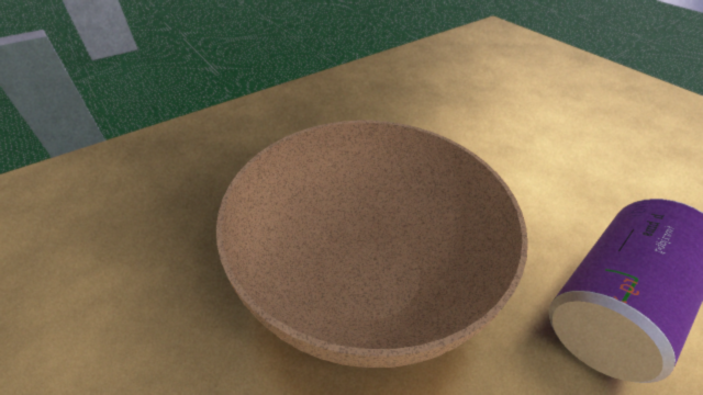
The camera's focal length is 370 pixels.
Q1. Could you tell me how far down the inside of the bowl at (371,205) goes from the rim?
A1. 7 cm

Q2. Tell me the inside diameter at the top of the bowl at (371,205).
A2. 18 cm

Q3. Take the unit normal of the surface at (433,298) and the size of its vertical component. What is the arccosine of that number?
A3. 36°

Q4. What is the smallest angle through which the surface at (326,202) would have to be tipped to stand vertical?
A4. 50°

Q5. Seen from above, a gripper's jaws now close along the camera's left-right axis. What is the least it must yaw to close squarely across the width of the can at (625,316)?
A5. 46°

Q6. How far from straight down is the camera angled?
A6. 45°

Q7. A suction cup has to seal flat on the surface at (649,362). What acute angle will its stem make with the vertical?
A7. 90°

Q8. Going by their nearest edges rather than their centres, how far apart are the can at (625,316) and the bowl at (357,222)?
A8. 4 cm

